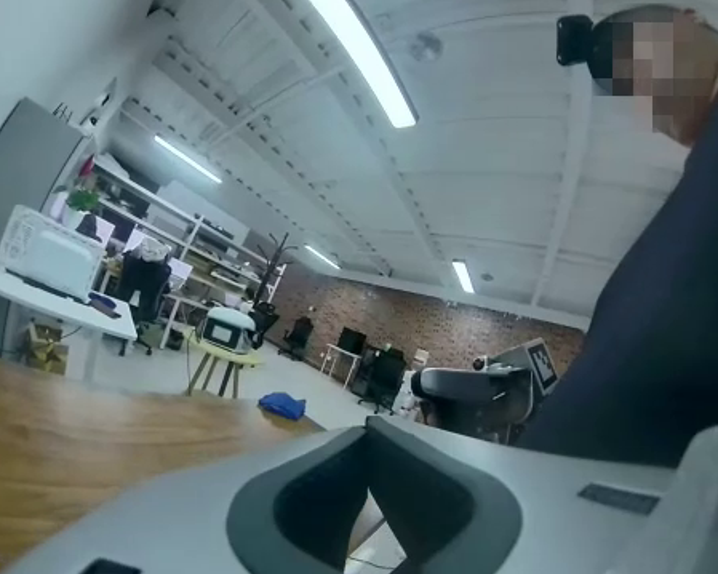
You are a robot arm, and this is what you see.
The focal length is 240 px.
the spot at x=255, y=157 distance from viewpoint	3.17 m.
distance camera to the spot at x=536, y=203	2.08 m.
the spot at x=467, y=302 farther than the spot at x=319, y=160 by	1.74 m.
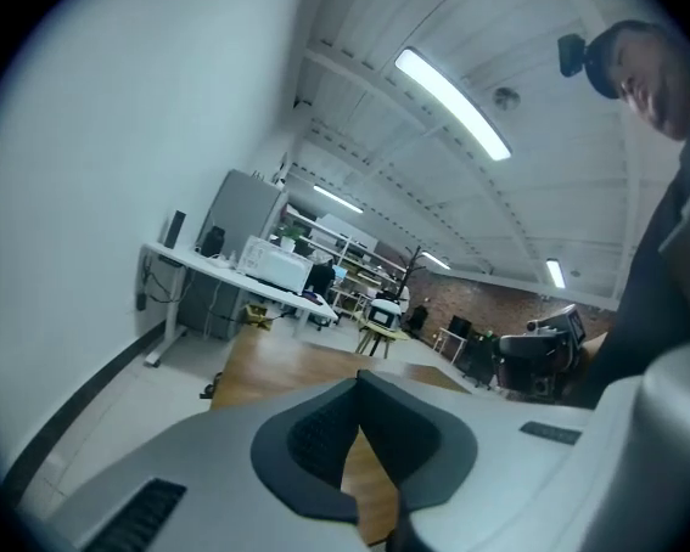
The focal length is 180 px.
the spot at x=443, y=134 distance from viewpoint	1.57 m.
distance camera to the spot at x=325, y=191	3.73 m.
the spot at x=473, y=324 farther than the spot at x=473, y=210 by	1.57 m.
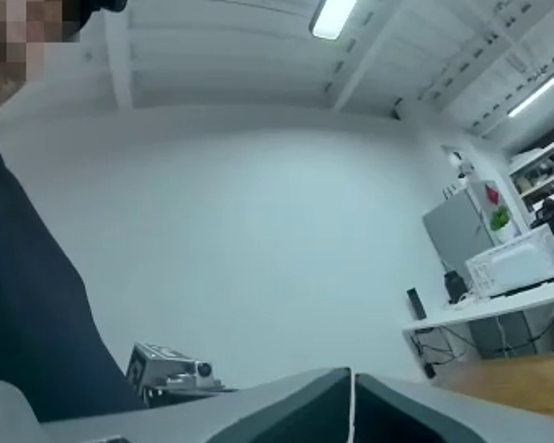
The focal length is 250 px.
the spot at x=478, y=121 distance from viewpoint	3.14 m.
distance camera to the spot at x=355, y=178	1.90 m.
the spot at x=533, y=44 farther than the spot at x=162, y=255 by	0.30 m.
